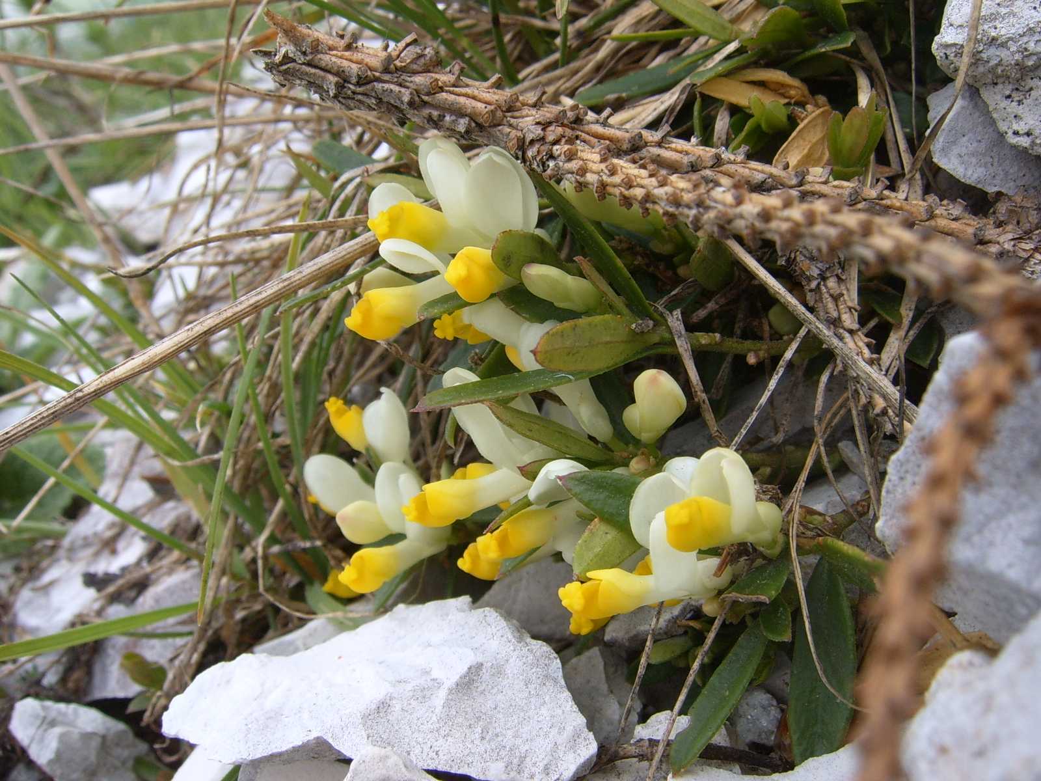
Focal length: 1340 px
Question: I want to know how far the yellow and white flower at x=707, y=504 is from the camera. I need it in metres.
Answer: It's 0.138 metres away.

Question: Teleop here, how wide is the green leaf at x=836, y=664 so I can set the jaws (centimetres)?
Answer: 0.7 centimetres or so.

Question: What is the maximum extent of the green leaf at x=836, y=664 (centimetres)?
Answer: Best guess, 2.1 centimetres.

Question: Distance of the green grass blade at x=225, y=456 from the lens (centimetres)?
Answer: Maybe 17.4 centimetres.

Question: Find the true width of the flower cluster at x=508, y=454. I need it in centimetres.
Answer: I'd put it at 5.9 centimetres.

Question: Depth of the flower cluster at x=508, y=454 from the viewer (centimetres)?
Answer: It's 16.5 centimetres away.

